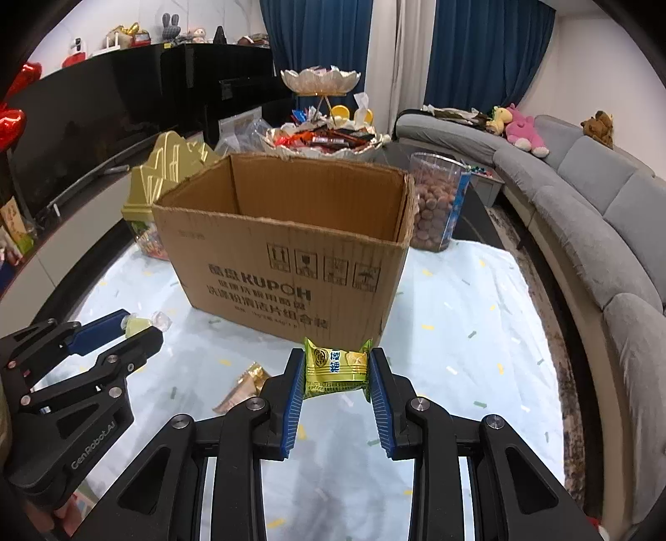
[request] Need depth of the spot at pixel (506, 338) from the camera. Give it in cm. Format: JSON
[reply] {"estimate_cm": 28.1}
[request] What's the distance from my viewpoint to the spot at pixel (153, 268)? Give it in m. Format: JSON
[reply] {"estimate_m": 0.346}
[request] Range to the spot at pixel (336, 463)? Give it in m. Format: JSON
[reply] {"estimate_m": 0.186}
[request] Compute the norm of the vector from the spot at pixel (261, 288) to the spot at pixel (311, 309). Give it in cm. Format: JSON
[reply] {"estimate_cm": 4.7}
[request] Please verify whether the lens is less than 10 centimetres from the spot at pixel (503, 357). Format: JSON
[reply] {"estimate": false}
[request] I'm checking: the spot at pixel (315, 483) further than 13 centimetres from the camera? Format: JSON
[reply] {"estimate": true}
